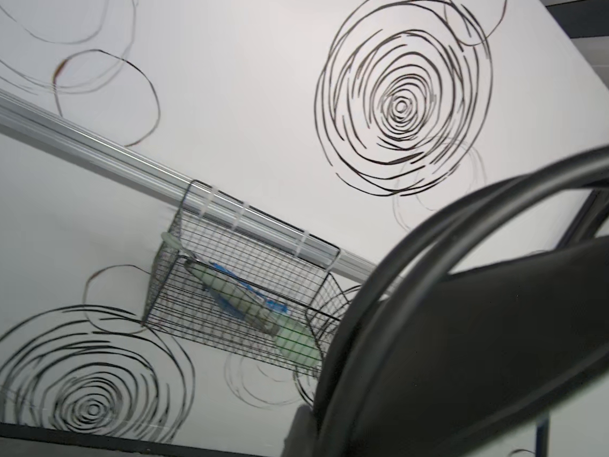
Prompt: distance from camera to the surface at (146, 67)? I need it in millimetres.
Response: 477 millimetres.

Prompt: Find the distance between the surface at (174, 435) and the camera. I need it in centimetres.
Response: About 69.1 centimetres.

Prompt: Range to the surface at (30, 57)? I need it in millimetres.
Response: Maybe 446 millimetres.

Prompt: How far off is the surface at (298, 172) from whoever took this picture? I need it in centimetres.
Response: It's about 57.7 centimetres away.

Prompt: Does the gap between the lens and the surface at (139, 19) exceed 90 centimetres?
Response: No.

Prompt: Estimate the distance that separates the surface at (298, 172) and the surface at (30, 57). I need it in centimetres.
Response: Looks like 36.1 centimetres.

